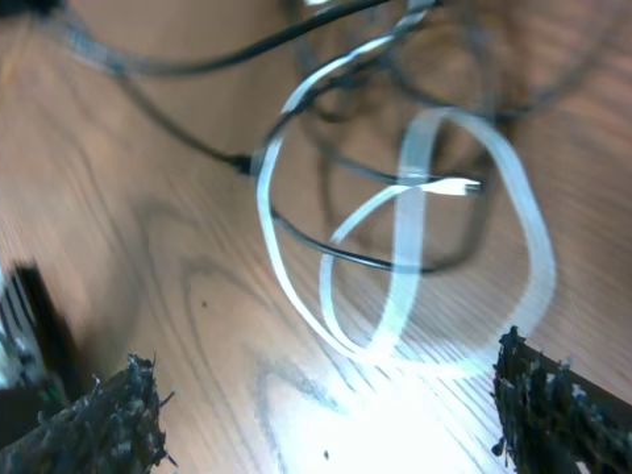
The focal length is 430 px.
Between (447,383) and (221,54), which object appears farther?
(221,54)

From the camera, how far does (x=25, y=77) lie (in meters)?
0.649

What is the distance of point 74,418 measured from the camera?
0.069m

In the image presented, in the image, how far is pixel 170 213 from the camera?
14.89 inches

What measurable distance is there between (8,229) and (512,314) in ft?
2.098

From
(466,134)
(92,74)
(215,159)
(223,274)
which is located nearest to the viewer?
(466,134)

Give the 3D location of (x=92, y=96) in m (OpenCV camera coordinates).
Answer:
(-0.268, -0.168, 0.507)

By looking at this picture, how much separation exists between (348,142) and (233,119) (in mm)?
119

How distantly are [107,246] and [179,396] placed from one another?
183mm

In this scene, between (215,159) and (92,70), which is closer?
(215,159)

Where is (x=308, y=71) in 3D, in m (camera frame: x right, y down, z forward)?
(-0.005, -0.123, 0.316)

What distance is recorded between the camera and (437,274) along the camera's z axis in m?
0.234

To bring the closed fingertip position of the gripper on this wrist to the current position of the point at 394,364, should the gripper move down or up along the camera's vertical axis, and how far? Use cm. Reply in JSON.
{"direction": "down", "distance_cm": 3.7}

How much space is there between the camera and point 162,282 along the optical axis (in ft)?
1.204

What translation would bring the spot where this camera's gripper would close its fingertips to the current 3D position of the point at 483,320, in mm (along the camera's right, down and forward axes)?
(86, 8, 122)

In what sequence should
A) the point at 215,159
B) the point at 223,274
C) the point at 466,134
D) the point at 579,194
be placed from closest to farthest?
1. the point at 579,194
2. the point at 466,134
3. the point at 223,274
4. the point at 215,159

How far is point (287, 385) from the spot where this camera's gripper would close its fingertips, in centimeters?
19.2

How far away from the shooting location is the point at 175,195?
37.9cm

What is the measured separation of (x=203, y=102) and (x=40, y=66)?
410mm

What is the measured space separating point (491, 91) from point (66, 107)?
526 millimetres

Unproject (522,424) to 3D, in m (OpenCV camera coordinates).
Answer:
(0.039, 0.036, 0.081)

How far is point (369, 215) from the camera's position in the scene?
0.265 m

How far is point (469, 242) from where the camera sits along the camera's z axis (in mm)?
227

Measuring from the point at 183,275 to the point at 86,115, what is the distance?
0.945 feet

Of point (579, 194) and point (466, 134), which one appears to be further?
point (466, 134)

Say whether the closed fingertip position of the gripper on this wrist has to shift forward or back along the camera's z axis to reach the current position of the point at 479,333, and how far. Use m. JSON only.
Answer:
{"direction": "forward", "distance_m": 0.121}

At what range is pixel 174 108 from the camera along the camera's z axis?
1.328 feet
